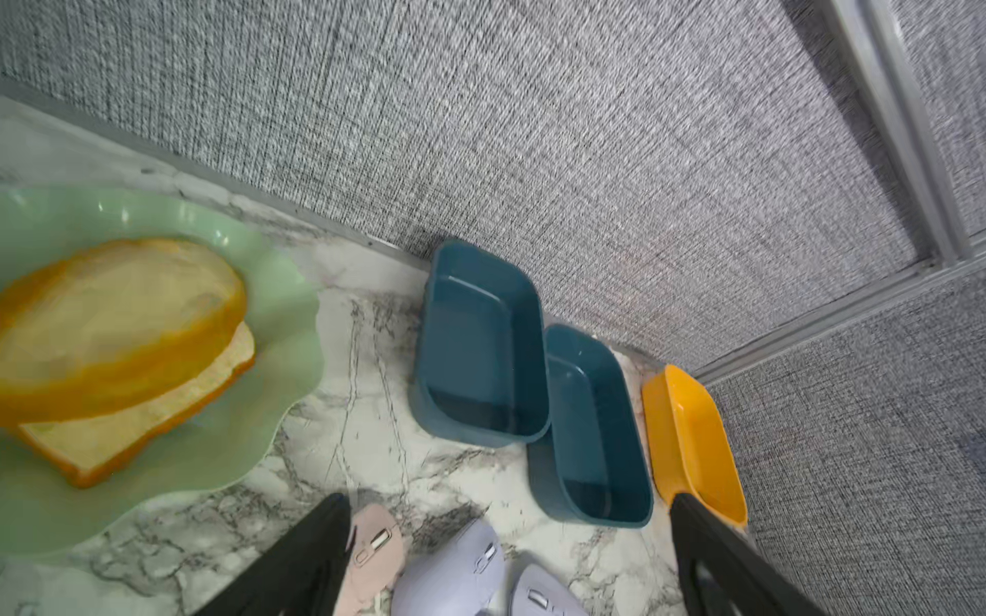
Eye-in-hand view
Looking at the image, how far left or right of the fingertips is the lilac mouse at x=450, y=582? -> Estimate: 43 mm to the left.
how much do we shift the wrist sideways to center the fingers on the pink mouse at x=375, y=568 -> 96 mm to the left or so.
What up/down adjustment of the end effector, in its own frame, centers it on the lilac mouse at x=450, y=582? -> Offset is 222 mm down.
if the hand moves 200 mm straight ahead, does it still fall short of the lilac mouse at x=450, y=582
(yes/no) -> No
